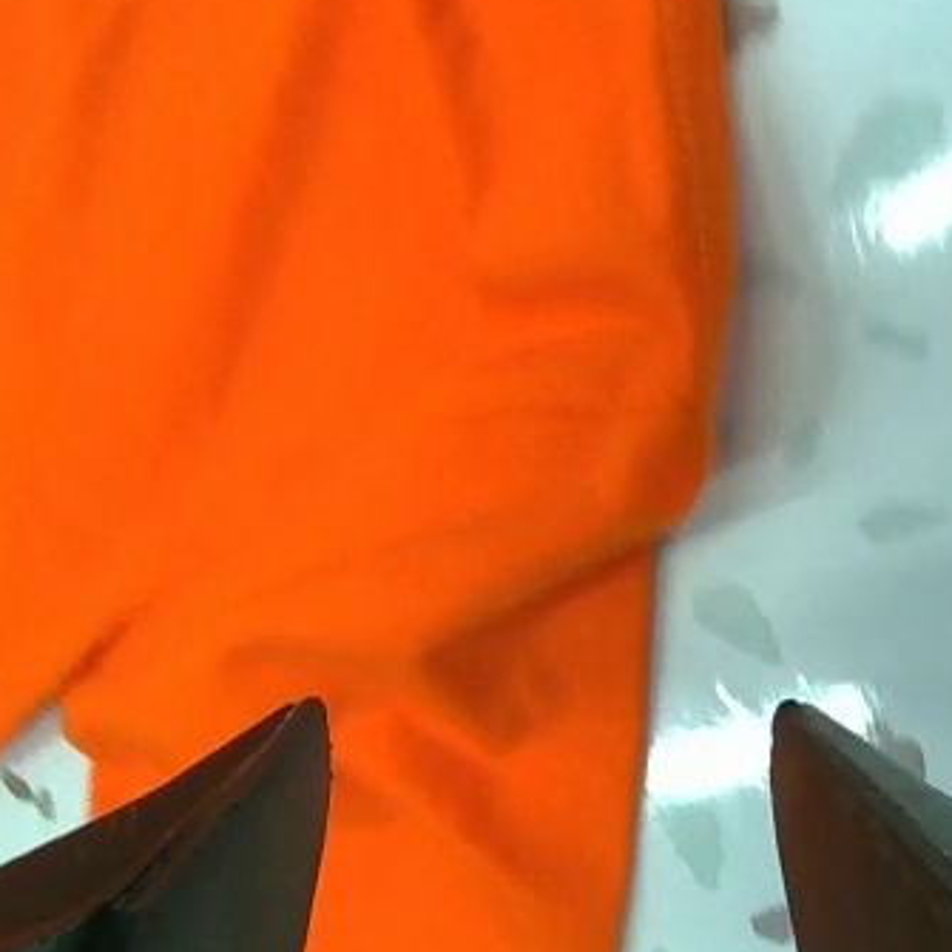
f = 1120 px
**Question:** What's the range from the camera to the orange cloth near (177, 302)? I need it in m.
**Answer:** 0.26

**Question:** how far sideways is the orange cloth from the tool tip
I need it in m.
**Answer:** left 0.09

